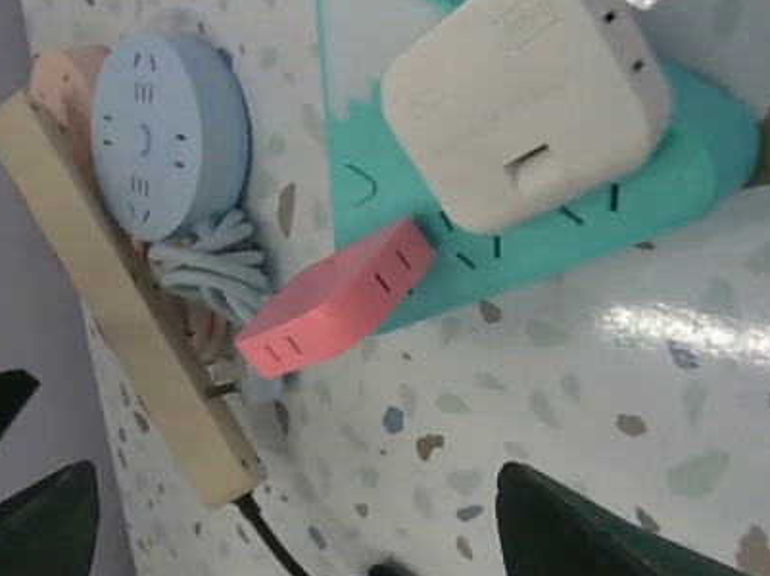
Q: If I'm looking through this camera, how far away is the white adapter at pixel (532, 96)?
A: about 7.1 in
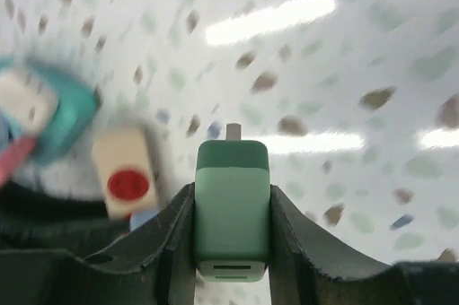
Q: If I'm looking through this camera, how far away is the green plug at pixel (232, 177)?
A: about 4.8 in
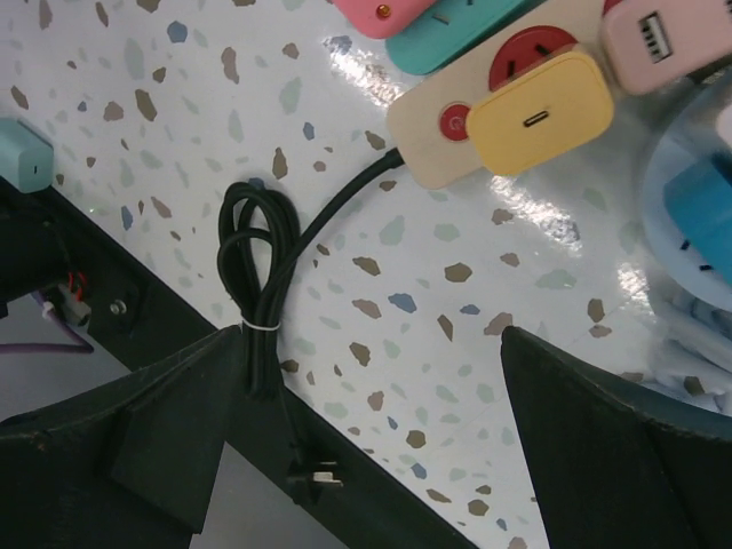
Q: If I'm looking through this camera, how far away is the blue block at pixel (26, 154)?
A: about 13.5 in
